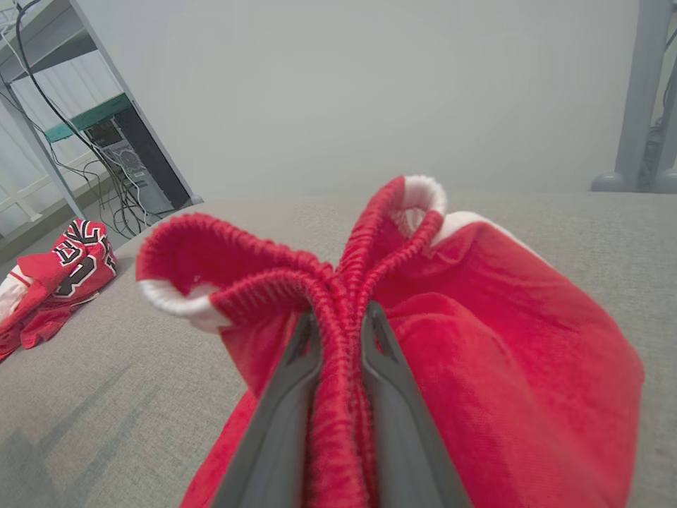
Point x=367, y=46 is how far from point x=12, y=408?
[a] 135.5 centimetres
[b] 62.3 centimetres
[b]
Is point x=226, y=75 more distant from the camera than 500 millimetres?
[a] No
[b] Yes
[b]
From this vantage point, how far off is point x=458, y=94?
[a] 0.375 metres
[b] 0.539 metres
[b]
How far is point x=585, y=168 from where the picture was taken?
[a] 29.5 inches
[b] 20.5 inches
[b]
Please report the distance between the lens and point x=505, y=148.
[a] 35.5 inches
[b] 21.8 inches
[b]
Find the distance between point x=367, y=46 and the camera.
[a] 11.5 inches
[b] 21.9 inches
[b]
